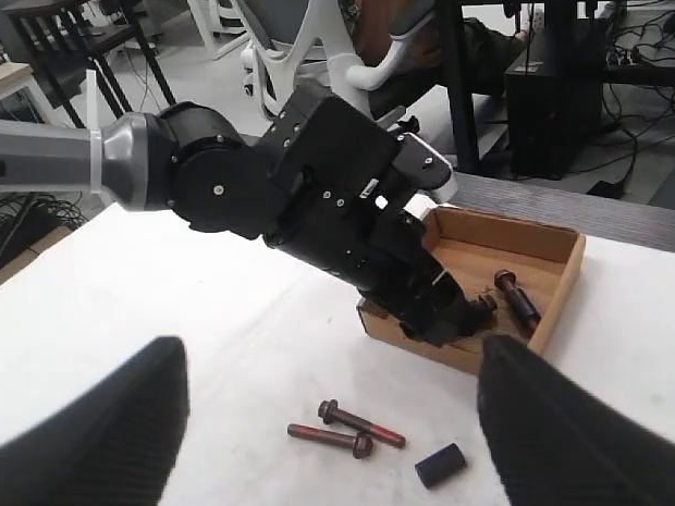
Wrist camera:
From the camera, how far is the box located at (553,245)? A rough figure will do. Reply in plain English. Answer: It's 20 in away.
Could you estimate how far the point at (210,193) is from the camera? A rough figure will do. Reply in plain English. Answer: About 13 in.
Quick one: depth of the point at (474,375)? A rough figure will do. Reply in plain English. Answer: Somewhere near 18 in.
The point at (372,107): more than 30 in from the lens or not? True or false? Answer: True
